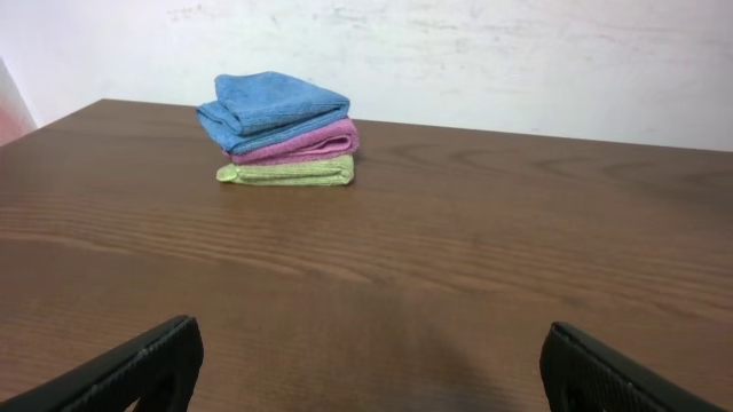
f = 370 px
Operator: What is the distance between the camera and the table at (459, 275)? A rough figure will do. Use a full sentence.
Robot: Measured from the camera, the table at (459, 275) is 33 centimeters away.
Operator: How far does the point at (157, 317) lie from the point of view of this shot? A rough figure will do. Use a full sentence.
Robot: The image puts the point at (157, 317) at a depth of 28 centimeters.
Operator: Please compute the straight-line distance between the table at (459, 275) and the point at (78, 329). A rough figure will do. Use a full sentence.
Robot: Measured point to point, the table at (459, 275) and the point at (78, 329) are 30 centimeters apart.
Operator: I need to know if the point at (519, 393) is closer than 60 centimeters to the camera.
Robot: Yes
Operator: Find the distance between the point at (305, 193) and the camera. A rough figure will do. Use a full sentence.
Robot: The z-distance from the camera to the point at (305, 193) is 43 centimeters.
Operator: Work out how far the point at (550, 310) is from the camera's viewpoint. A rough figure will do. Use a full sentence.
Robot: The distance from the camera to the point at (550, 310) is 30 centimeters.
